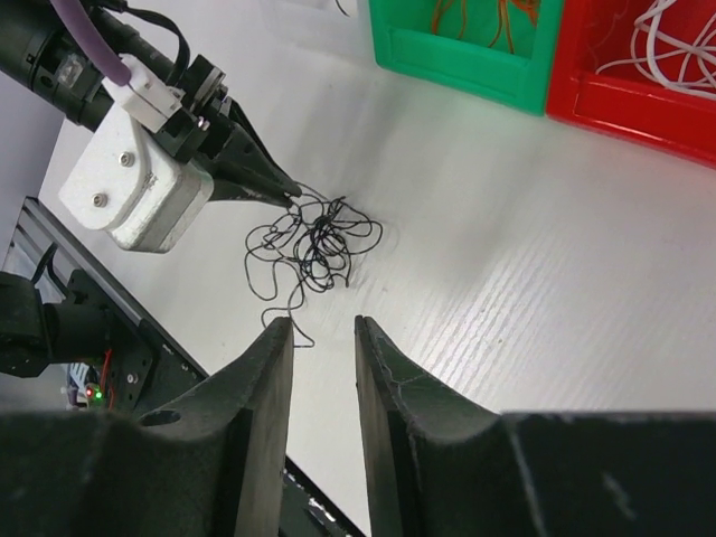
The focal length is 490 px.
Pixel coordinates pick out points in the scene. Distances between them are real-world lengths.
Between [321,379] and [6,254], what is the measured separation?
24.28 inches

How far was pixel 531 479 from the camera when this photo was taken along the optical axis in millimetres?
32

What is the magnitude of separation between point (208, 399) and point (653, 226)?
257 mm

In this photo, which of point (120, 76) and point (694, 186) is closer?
point (120, 76)

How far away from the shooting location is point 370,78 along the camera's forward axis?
0.368 metres

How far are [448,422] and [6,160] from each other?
784 mm

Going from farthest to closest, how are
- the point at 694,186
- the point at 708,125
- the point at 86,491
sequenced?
the point at 694,186
the point at 708,125
the point at 86,491

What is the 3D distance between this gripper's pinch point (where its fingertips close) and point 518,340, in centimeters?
17.8

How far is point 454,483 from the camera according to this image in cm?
4.8

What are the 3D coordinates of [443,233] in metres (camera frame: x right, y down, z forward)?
(0.056, -0.023, 0.323)

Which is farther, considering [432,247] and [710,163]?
[432,247]

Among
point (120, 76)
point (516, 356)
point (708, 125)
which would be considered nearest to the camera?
point (120, 76)

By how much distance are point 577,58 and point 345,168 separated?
0.180 metres

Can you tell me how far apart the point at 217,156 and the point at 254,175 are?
0.145 ft

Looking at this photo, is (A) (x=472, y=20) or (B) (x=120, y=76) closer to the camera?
(B) (x=120, y=76)

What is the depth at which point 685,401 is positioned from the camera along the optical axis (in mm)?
245

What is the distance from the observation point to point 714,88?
24.7 centimetres

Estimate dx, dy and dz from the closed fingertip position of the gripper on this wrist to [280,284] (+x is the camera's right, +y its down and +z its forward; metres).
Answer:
(-0.053, -0.004, 0.245)

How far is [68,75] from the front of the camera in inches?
8.87

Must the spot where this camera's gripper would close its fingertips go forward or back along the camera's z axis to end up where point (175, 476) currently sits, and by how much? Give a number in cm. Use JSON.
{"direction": "back", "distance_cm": 10.3}

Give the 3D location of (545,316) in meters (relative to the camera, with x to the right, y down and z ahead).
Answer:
(0.107, 0.027, 0.284)

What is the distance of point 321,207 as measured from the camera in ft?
1.237

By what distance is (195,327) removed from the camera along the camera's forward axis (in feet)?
1.460

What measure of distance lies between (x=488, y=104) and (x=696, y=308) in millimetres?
165

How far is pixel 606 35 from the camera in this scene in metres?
0.243

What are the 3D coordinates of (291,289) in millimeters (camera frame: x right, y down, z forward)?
(-54, 17, 387)

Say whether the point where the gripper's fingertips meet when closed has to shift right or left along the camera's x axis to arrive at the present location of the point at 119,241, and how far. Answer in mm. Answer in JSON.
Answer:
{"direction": "left", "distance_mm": 83}
